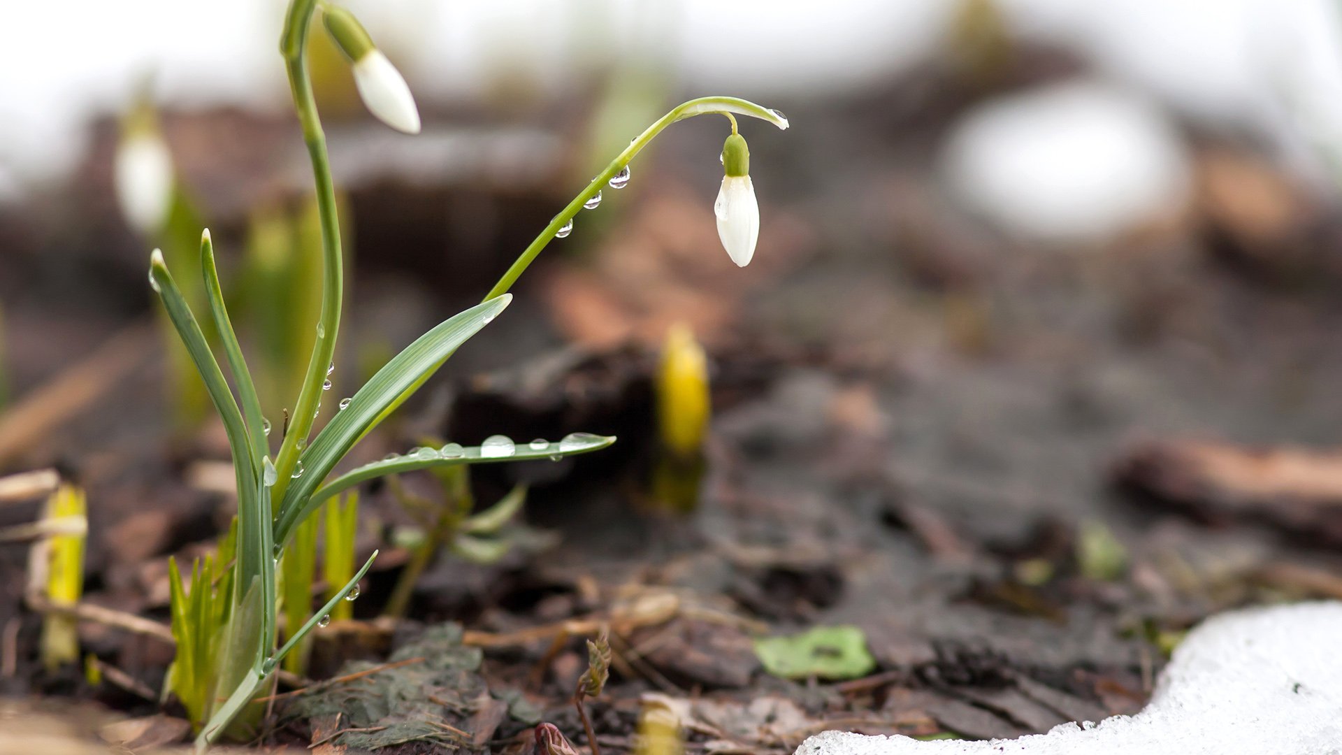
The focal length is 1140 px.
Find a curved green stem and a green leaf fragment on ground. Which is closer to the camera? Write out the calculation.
Curved green stem: pixel (599, 182), depth: about 16.0 cm
Green leaf fragment on ground: pixel (818, 653), depth: about 20.2 cm
Comparison: 16.0 < 20.2
Closer to the camera: curved green stem
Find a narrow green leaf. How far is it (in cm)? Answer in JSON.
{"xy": [465, 457], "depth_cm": 15.8}
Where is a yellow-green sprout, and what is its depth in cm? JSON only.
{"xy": [63, 575], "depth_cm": 19.9}
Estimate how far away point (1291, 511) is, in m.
0.290
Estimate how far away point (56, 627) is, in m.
0.197
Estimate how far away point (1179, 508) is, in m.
0.299
